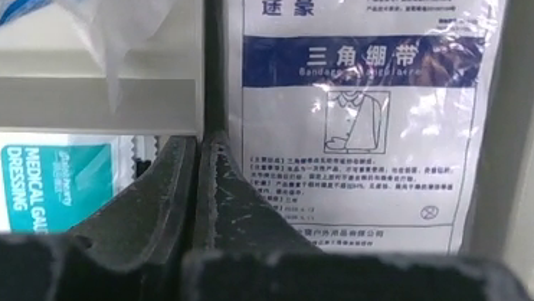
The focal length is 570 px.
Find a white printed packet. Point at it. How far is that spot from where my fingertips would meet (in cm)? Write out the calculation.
Where the fingertips would meet: pixel (204, 138), depth ≈ 14.9 cm
White printed packet: pixel (361, 46), depth ≈ 14.1 cm
Ahead = object depth - fingertip depth = 14.1 - 14.9 = -0.8 cm
Right of the fingertips ≈ 4.0 cm
Down from the fingertips ≈ -2.4 cm
Straight-line distance = √(ahead² + right² + down²) = √((-0.8)² + 4.0² + (-2.4)²) = 4.7 cm
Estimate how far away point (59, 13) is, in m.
0.176
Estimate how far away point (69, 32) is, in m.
0.179
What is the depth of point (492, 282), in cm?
3.3
